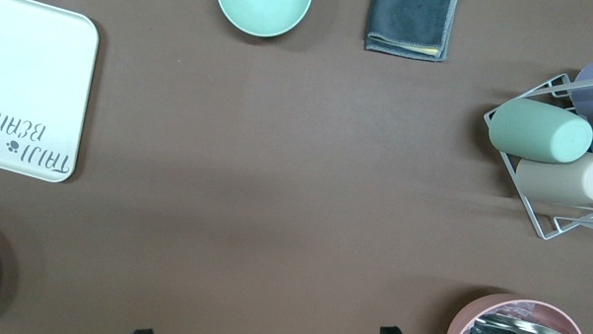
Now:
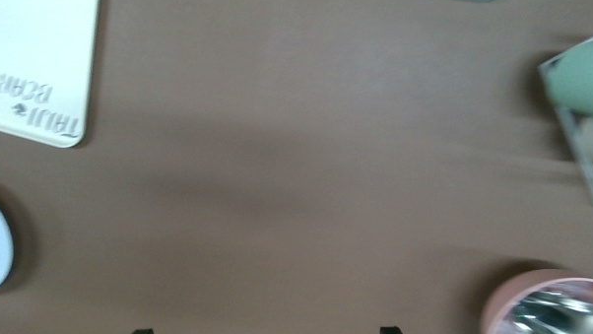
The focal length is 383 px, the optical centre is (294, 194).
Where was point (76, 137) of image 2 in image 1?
[65, 173]
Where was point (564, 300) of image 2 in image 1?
[516, 322]
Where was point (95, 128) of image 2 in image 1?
[84, 165]
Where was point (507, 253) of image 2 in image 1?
[465, 281]
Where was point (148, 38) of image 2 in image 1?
[140, 85]
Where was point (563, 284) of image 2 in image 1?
[514, 307]
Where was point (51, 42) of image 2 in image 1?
[48, 86]
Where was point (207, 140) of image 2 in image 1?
[191, 177]
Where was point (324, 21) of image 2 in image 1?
[298, 74]
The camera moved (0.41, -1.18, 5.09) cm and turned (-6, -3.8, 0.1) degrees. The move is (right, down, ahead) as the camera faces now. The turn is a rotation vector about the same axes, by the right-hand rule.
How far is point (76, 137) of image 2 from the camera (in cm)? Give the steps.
In image 1: (65, 173)
Lens distortion: small
Corrected for the turn = (65, 173) rotated by (6, 3.8, -0.1) degrees = (96, 134)
Parallax in x = 96 - 76 = 20 px
Pixels from centre = 96 - 294 = -198 px
Depth = (focal length * move right - pixels from centre * move ahead) / parallax = (383 * 0.41 - (-198) * 5.09) / 20 = (157.03 - (-1007.82)) / 20 = 1164.85 / 20 = 58.2 cm
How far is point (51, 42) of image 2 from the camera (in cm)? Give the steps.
In image 1: (48, 86)
Lens distortion: small
Corrected for the turn = (48, 86) rotated by (6, 3.8, -0.1) degrees = (74, 47)
Parallax in x = 74 - 51 = 23 px
Pixels from centre = 74 - 294 = -220 px
Depth = (focal length * move right - pixels from centre * move ahead) / parallax = (383 * 0.41 - (-220) * 5.09) / 23 = (157.03 - (-1119.8)) / 23 = 1276.83 / 23 = 55.5 cm
